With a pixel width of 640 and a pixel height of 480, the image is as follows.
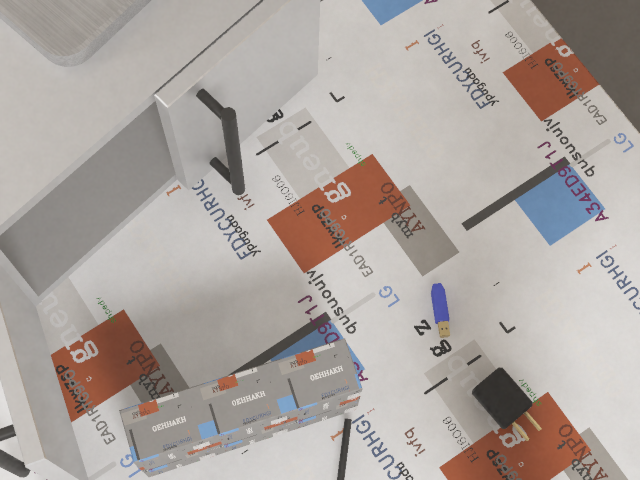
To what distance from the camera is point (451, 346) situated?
36.69 inches

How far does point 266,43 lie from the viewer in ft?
2.83

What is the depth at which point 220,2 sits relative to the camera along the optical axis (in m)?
0.83

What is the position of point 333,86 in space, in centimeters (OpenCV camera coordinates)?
(1.2, -13.2, 100.1)

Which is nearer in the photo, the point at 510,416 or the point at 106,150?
the point at 510,416

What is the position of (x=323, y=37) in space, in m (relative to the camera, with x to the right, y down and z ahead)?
(0.003, -0.177, 1.015)

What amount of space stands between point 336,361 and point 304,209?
17.3cm

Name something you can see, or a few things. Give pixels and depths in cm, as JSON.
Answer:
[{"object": "box", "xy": [242, 408], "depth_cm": 82.5}, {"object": "charger", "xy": [504, 400], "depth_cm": 89.9}]

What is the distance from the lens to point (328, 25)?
101.9cm

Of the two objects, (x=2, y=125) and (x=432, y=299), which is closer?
(x=2, y=125)

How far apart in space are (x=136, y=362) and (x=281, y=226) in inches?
6.36

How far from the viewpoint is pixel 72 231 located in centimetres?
94.3

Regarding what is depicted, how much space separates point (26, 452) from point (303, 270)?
29.6 centimetres

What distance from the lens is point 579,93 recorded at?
39.49 inches

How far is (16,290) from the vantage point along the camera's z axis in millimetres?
856

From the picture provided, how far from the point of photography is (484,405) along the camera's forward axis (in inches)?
35.61

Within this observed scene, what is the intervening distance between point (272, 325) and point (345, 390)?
4.90 inches
